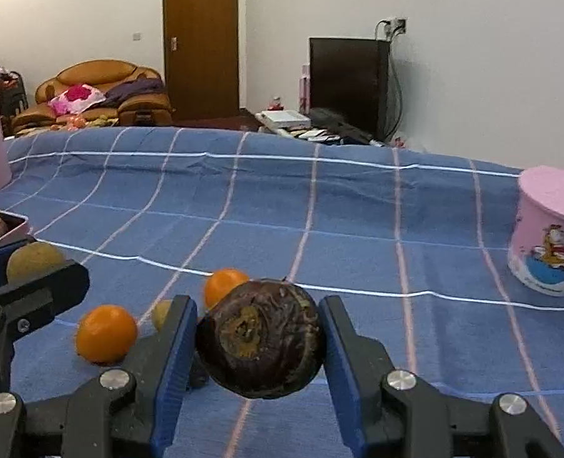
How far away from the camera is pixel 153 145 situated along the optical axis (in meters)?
0.459

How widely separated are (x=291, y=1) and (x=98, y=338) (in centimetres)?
307.1

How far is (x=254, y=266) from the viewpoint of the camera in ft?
1.040

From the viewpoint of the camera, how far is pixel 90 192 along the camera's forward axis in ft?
1.438

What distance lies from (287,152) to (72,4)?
4395mm

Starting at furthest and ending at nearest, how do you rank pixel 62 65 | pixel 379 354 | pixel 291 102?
pixel 62 65 → pixel 291 102 → pixel 379 354

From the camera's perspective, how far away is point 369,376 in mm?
81

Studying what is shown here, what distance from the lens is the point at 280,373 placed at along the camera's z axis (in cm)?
10.1

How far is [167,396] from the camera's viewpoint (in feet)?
0.252

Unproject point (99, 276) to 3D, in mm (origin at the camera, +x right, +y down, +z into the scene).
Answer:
(-149, 41, 290)

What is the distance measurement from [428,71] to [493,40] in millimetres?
390

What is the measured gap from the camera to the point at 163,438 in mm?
68

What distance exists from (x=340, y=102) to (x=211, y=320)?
1896mm

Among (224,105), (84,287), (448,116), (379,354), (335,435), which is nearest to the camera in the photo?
(379,354)

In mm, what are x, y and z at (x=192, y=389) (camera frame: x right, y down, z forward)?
(-49, 91, 199)

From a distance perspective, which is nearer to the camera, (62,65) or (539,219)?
(539,219)

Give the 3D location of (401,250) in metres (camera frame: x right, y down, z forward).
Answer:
(0.109, 0.021, 0.341)

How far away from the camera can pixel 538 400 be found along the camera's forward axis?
179mm

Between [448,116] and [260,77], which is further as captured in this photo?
[260,77]

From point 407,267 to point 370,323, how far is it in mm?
85

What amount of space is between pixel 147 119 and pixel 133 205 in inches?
121.50

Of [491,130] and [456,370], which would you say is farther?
[491,130]

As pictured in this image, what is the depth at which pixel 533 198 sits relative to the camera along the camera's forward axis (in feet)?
0.860
